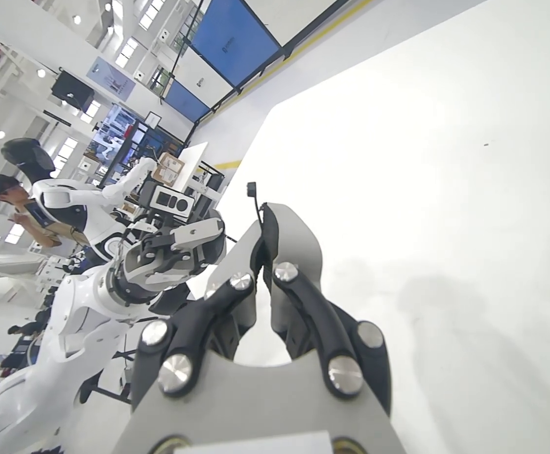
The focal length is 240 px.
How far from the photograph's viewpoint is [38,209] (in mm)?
1344

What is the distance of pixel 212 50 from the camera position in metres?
2.997

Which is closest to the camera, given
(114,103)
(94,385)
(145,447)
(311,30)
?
(145,447)

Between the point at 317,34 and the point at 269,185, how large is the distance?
8.351 feet

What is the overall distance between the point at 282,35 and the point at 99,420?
15.728ft

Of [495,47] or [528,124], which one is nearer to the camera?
[528,124]

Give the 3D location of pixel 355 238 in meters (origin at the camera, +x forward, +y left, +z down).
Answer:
(0.276, -0.100, 0.013)

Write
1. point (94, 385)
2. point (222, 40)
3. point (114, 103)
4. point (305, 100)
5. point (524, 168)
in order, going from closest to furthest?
point (524, 168), point (305, 100), point (94, 385), point (222, 40), point (114, 103)

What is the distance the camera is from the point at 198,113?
4736 mm

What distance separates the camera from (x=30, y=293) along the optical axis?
403.3cm

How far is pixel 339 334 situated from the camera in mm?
65

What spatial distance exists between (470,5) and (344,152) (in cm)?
144.4

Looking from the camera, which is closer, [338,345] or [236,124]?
[338,345]

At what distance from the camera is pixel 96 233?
4.830 ft

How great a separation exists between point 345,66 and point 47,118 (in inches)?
251.19

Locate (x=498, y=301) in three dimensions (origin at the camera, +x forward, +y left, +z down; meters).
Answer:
(0.169, -0.164, 0.054)

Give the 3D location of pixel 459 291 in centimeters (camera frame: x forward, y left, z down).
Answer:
(18.7, -15.1, 5.2)

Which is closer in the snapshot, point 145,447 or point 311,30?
point 145,447

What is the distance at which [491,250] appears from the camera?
18.3 cm

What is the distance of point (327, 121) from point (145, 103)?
18.787 ft

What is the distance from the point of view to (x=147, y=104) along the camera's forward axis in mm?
4661

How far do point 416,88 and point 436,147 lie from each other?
114 mm

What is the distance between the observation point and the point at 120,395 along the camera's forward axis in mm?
2087
